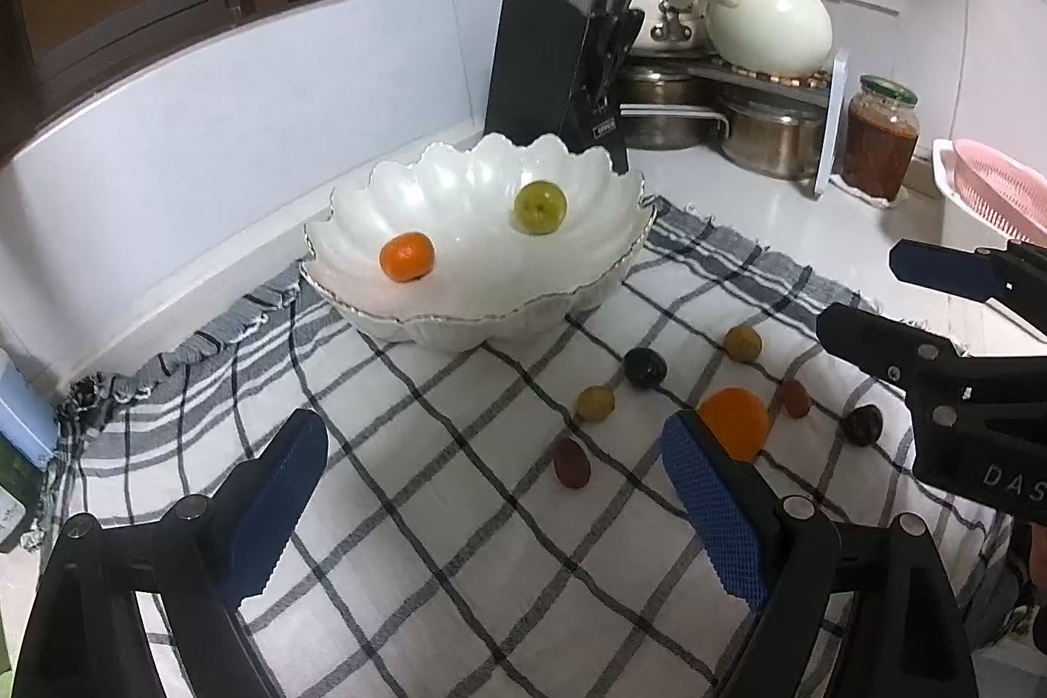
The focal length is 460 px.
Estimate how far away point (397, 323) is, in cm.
26.9
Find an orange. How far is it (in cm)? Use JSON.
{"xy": [407, 258], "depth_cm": 36.9}
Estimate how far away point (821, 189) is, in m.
0.41
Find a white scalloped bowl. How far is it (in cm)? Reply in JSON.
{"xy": [497, 282], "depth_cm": 37.6}
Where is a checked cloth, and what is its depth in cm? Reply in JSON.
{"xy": [448, 596], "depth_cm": 19.3}
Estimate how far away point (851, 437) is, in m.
0.21
